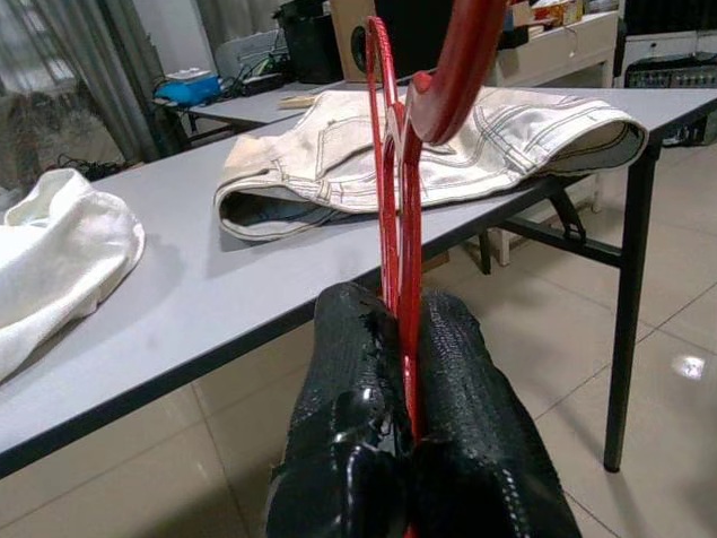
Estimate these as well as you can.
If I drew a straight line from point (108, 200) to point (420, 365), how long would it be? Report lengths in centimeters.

42.6 centimeters.

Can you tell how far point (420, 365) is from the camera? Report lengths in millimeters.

73 millimeters.

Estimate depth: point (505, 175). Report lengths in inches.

16.3 inches.

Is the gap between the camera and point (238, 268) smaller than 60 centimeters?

Yes.

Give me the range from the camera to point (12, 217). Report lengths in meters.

0.399 meters.

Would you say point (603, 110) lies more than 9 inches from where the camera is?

Yes.

